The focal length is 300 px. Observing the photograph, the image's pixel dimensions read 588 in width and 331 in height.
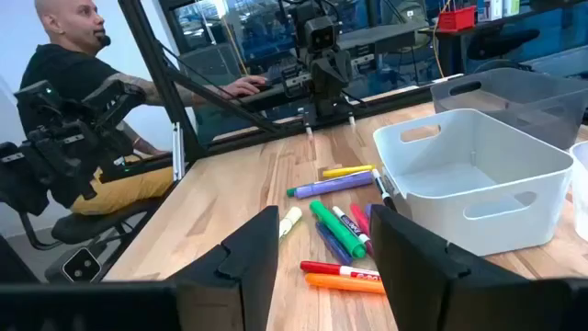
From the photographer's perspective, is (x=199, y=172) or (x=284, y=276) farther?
(x=199, y=172)

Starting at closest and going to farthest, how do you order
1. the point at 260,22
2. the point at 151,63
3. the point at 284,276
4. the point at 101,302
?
the point at 101,302, the point at 284,276, the point at 151,63, the point at 260,22

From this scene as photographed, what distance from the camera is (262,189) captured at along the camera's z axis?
52.1 cm

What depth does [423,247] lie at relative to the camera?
0.235ft

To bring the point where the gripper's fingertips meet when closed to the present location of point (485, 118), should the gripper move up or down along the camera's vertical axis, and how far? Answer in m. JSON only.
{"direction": "up", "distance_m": 0.079}

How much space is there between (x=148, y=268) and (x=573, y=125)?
23.04 inches

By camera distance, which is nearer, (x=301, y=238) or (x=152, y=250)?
(x=301, y=238)

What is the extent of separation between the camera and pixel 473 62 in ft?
10.565

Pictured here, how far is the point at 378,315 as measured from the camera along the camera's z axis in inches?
9.99

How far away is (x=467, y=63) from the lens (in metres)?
3.227

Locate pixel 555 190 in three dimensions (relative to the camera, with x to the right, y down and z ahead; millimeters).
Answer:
(207, 20, 240)

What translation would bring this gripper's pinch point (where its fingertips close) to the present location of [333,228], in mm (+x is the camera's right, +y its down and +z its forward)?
(28, 54, 242)

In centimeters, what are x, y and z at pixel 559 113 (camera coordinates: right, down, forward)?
(32.2, -6.6, 36.8)

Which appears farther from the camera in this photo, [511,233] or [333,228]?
[333,228]

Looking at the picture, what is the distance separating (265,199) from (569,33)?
4106mm

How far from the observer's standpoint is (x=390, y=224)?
8.7cm

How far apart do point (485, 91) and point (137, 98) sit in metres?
0.978

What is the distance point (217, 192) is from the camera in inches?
21.94

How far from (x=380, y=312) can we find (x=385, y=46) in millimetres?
995

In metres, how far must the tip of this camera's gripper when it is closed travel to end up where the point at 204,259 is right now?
0.053

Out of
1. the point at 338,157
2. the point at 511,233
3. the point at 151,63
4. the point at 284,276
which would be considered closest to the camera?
the point at 511,233

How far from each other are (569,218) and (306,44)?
0.469m

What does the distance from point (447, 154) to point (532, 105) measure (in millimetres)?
112

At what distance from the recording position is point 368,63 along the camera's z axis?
1.916ft

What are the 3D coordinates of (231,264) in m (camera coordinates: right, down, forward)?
(-0.015, 0.021, 0.065)

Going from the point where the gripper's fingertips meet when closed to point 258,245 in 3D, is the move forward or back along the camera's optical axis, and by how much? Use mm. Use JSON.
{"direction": "back", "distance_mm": 34}

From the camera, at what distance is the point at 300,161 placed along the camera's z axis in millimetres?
583
